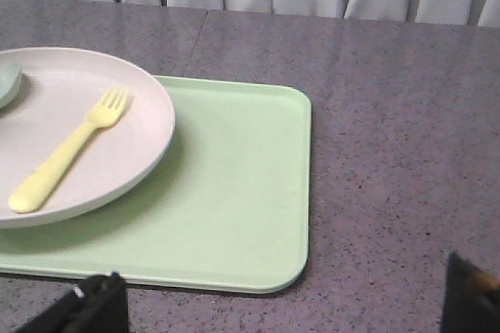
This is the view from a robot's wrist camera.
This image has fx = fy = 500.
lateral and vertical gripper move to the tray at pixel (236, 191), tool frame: Left 0.035 meters, then down 0.095 meters.
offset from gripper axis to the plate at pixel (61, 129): Left 0.203 meters, then down 0.062 meters.
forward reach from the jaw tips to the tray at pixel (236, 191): 0.290 meters.
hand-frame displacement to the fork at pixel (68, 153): Left 0.185 meters, then down 0.073 meters, then forward 0.323 meters.
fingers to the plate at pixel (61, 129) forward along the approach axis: 0.359 meters.
